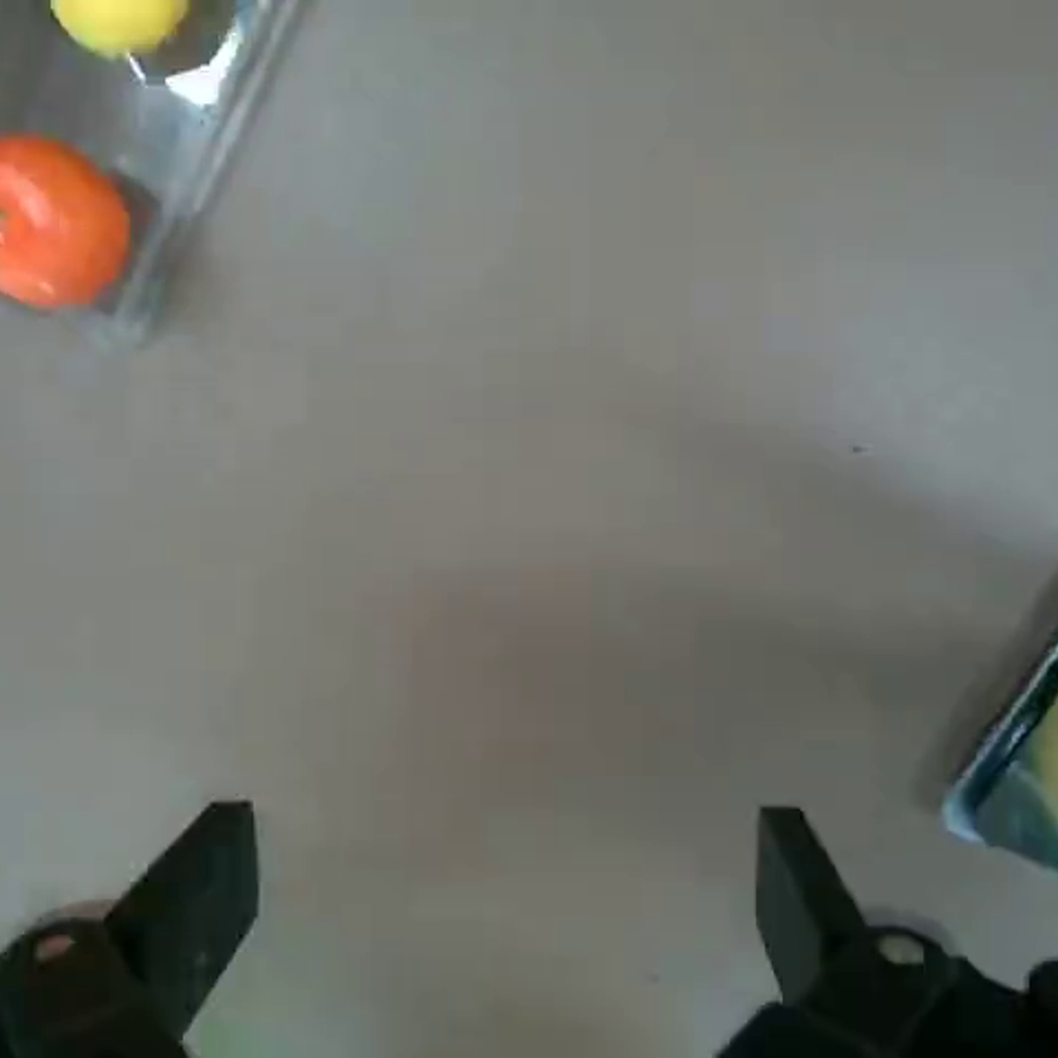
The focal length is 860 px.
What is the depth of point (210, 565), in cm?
53.1
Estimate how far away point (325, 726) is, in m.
0.564
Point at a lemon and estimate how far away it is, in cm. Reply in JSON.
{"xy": [104, 34], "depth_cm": 36.9}
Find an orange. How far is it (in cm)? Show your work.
Location: (36, 221)
Edge pixels: (35, 137), (35, 305)
Apparent span = 305 - 137 = 168 px
Real span ~ 7.9 cm
Depth = focal length * real span / apparent span = 860 * 7.9 / 168 = 40.4 cm
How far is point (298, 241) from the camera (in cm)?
47.6
